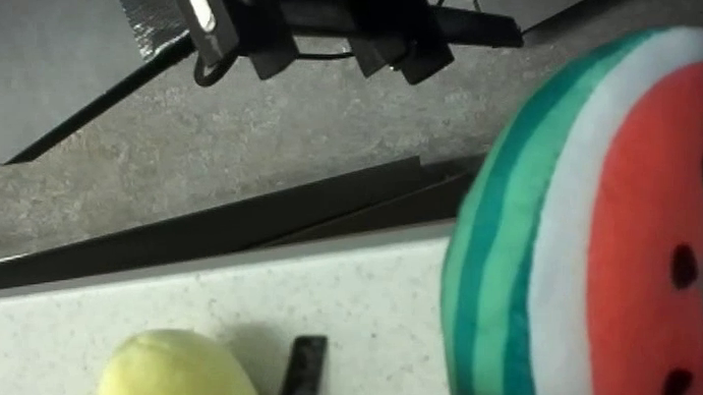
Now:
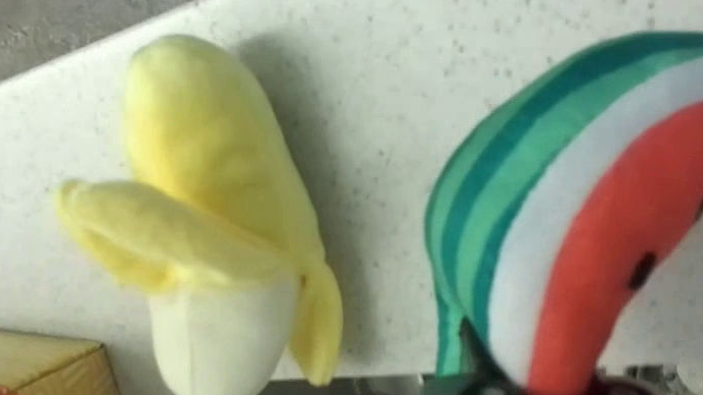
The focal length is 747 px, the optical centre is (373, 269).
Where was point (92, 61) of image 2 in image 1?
[88, 303]
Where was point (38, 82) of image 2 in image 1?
[33, 309]
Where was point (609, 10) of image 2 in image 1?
hidden
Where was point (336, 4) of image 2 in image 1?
[339, 312]
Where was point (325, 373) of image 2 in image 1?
out of view
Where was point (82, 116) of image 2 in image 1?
[73, 351]
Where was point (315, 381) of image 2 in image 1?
out of view
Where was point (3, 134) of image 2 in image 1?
out of view
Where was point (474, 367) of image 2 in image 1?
on the gripper
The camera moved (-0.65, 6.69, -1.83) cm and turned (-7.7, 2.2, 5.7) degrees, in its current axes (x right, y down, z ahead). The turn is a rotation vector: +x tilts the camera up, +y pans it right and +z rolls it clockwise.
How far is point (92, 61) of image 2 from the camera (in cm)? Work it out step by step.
In image 1: (88, 303)
Lens distortion: small
With the camera's turn undone = (88, 303) rotated by (7.7, -2.2, -5.7) degrees = (54, 232)
Parallax in y = 232 - 61 = 171 px
Pixels from centre = 232 - 269 = -37 px
Depth = (focal length * move down - pixels from centre * move ahead) / parallax = (747 * 6.69 - (-37) * (-1.83)) / 171 = (4997.43 - 67.71) / 171 = 4929.72 / 171 = 28.8 cm
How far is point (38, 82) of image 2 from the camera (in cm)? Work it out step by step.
In image 1: (33, 309)
Lens distortion: small
With the camera's turn undone = (33, 309) rotated by (7.7, -2.2, -5.7) degrees = (-1, 244)
Parallax in y = 244 - 82 = 162 px
Pixels from centre = 244 - 269 = -25 px
Depth = (focal length * move down - pixels from centre * move ahead) / parallax = (747 * 6.69 - (-25) * (-1.83)) / 162 = (4997.43 - 45.75) / 162 = 4951.68 / 162 = 30.6 cm
